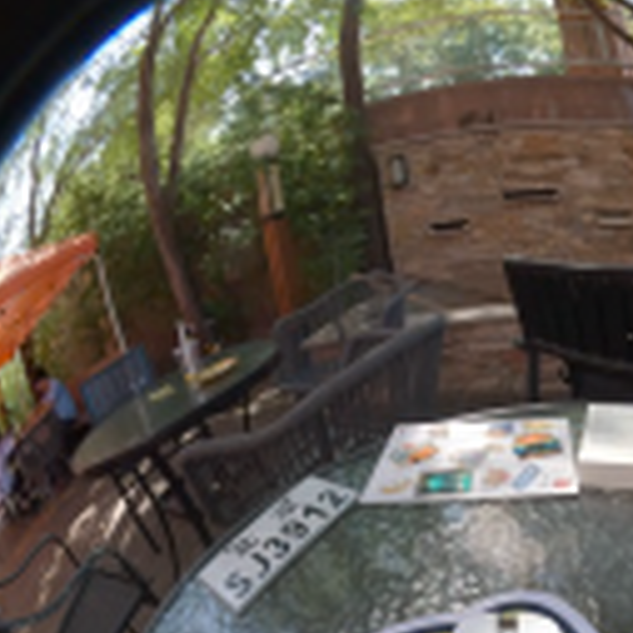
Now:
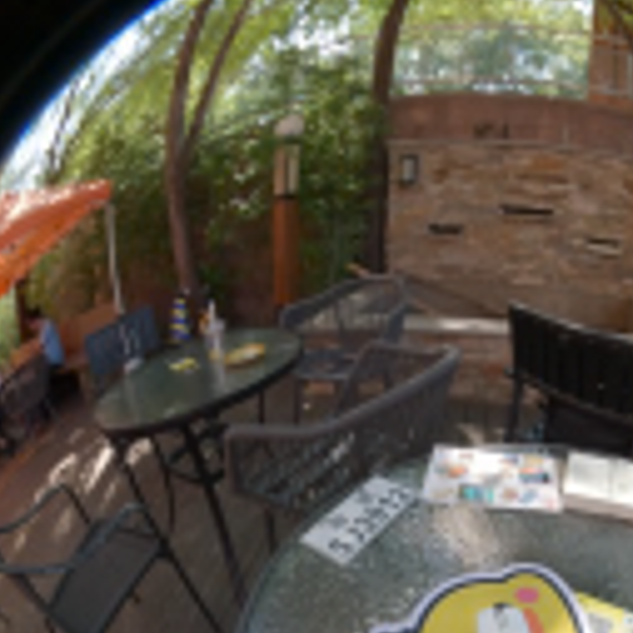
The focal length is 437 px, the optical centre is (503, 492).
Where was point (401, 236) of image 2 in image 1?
[403, 240]
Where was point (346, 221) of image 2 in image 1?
[342, 233]
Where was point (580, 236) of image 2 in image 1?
[589, 211]
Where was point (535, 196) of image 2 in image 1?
[535, 177]
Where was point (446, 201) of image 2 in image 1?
[443, 197]
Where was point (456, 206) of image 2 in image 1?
[454, 201]
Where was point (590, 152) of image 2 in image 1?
[581, 123]
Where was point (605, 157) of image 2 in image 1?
[598, 126]
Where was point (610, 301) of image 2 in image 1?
out of view
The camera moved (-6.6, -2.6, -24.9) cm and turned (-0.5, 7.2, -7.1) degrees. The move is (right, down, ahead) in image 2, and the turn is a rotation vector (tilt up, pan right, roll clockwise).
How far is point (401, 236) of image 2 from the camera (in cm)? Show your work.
In image 1: (403, 240)
Lens distortion: too large to triangulate
Depth by eye ≈ 352.9 cm
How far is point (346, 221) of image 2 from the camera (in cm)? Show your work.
In image 1: (342, 233)
Lens distortion: too large to triangulate
Depth by eye ≈ 295.6 cm
